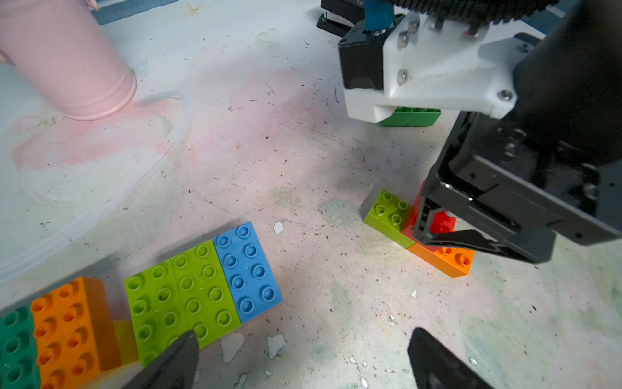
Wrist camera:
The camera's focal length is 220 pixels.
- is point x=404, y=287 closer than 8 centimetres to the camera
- No
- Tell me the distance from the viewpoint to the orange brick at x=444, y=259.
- Around 18.9 centimetres
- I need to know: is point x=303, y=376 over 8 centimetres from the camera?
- Yes
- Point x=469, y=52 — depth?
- Around 9.5 centimetres
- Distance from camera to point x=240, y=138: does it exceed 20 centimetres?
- Yes
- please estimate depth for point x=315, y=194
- Around 22.8 centimetres
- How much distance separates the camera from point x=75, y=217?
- Around 21.1 centimetres
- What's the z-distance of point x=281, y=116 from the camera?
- Around 26.8 centimetres
